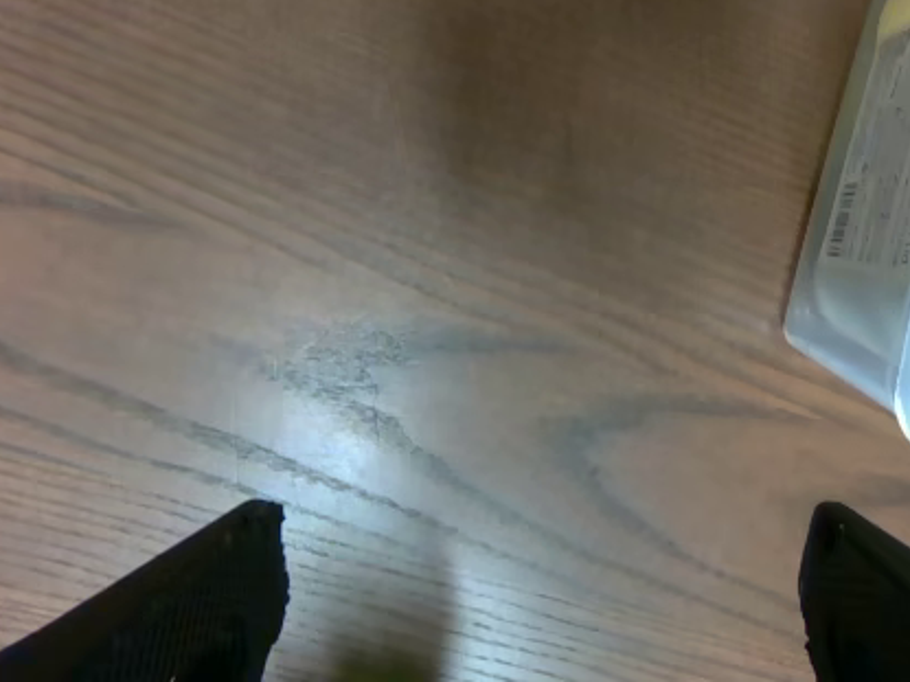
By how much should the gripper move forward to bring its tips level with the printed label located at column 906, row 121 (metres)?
0.14
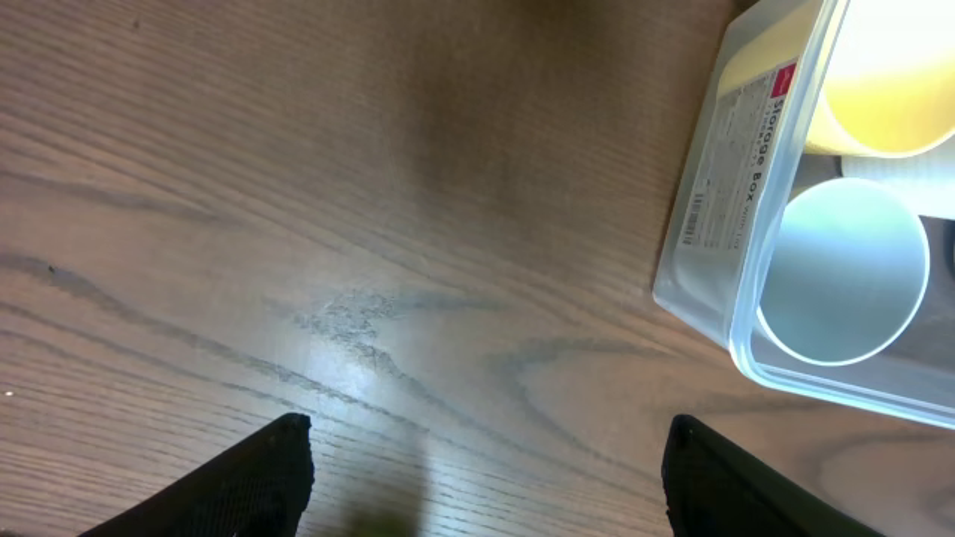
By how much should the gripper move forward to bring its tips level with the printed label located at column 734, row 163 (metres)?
0.13
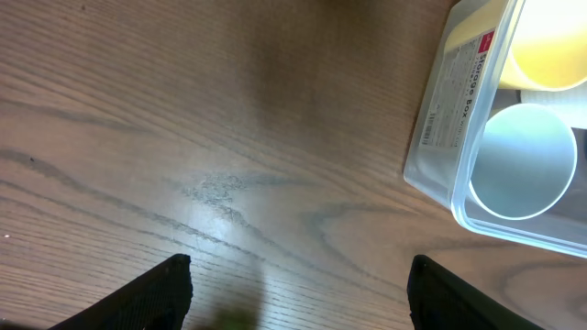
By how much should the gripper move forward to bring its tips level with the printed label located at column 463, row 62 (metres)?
0.14
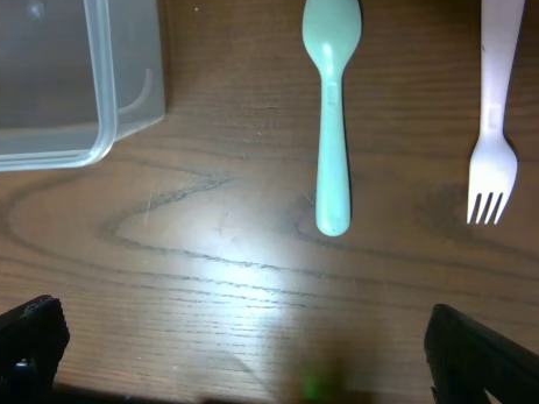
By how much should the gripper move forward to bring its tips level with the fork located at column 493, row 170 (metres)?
0.14
